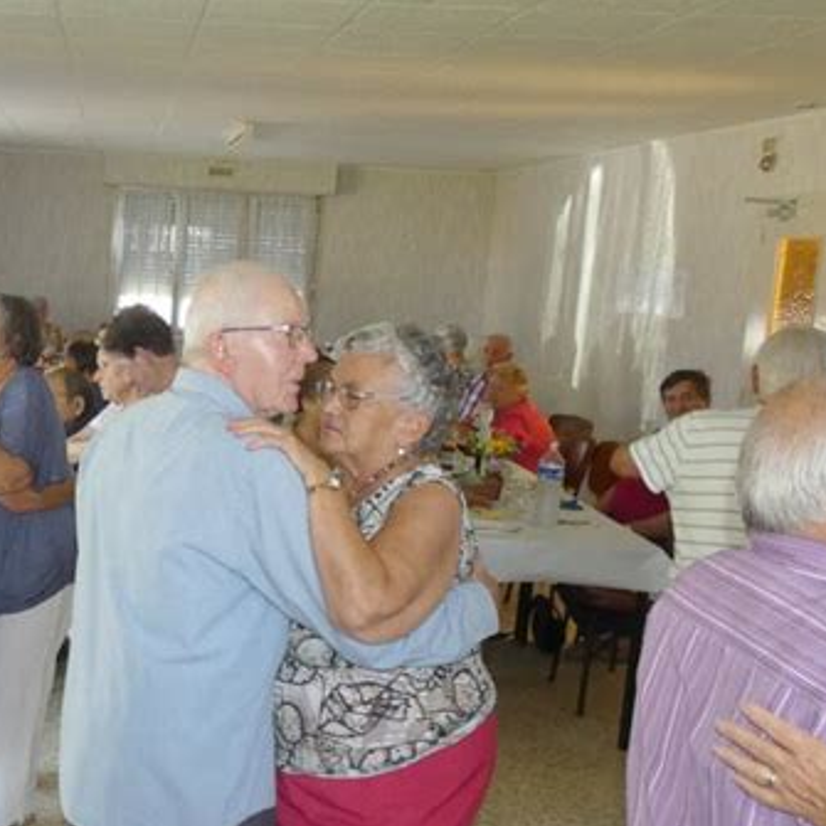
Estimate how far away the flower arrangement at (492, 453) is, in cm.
565.2
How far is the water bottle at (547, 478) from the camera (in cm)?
519.5
